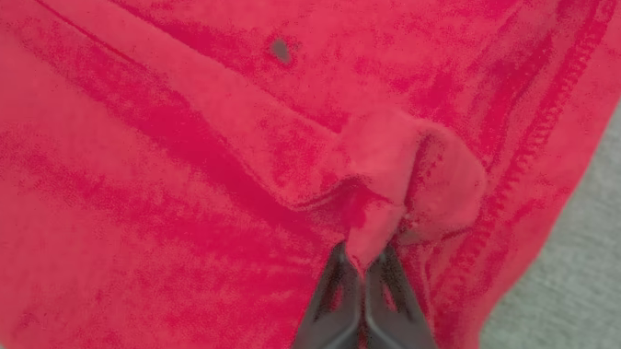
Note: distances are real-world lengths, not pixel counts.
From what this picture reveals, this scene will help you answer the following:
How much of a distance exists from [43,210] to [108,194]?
1.7 centimetres

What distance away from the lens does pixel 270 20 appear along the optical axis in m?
0.125

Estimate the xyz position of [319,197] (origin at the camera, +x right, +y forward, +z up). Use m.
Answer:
(0.002, 0.104, -0.005)

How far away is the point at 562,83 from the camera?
11.3 centimetres

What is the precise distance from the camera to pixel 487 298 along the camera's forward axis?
3.89 inches

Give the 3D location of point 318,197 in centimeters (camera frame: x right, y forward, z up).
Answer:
(0.2, 10.4, -0.5)

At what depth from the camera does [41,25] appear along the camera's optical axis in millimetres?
128

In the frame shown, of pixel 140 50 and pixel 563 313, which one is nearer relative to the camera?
pixel 563 313

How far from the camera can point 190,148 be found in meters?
0.117

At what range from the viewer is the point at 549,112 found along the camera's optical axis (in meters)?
0.111

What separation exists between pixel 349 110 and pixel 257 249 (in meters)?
0.041

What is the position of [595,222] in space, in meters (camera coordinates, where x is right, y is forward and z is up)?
(0.069, 0.103, -0.011)

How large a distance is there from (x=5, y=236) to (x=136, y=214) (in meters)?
0.034

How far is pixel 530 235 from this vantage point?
10.2 cm

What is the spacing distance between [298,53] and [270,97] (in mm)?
16

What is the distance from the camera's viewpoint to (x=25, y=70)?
0.419ft

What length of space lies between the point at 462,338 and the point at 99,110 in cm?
10.6

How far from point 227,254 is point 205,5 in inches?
2.60

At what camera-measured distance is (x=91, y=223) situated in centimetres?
11.6
